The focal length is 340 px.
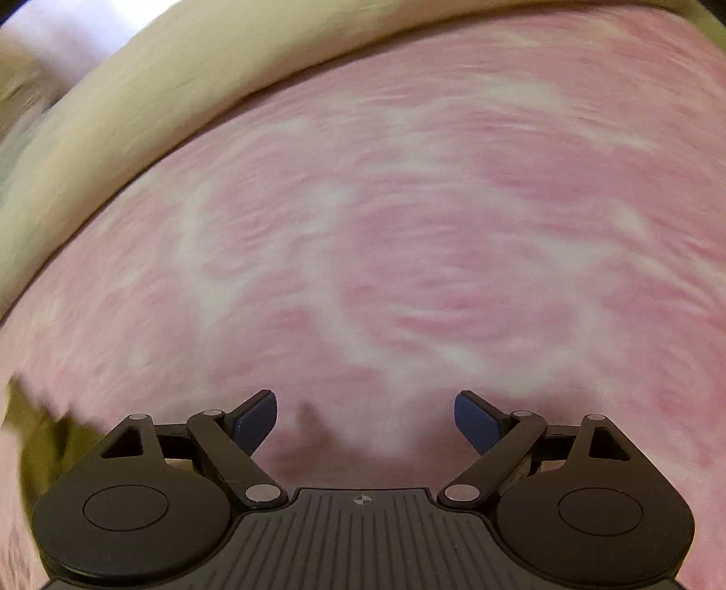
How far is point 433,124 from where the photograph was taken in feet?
0.744

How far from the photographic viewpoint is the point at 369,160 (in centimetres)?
23.0

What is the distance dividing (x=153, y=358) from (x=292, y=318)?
13.1cm

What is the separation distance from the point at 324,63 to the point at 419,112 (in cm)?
14.9

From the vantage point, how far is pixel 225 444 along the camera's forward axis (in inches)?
3.02

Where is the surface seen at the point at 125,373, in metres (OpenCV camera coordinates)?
(-0.207, 0.050, 0.241)

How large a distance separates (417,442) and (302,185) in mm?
192

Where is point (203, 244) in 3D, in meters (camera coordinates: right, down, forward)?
(-0.129, -0.058, 0.250)

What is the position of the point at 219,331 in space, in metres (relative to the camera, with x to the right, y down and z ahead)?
(-0.099, 0.011, 0.220)

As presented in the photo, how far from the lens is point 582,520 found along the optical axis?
0.044 metres

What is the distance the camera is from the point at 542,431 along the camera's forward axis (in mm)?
80

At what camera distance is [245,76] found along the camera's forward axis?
0.258 m

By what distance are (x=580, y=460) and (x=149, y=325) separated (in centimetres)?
29.4

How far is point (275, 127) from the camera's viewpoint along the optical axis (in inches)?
10.66

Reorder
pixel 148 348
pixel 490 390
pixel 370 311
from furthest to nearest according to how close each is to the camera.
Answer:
pixel 148 348, pixel 370 311, pixel 490 390

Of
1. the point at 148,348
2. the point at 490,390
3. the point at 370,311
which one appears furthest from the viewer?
the point at 148,348

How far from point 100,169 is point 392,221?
1.150 ft

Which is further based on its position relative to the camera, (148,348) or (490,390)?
(148,348)

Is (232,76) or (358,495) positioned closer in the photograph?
(358,495)

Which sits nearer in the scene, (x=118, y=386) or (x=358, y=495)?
(x=358, y=495)

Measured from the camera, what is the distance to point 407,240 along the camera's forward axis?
202 mm

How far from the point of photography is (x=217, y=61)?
0.248m

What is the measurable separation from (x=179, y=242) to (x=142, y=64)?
268 millimetres
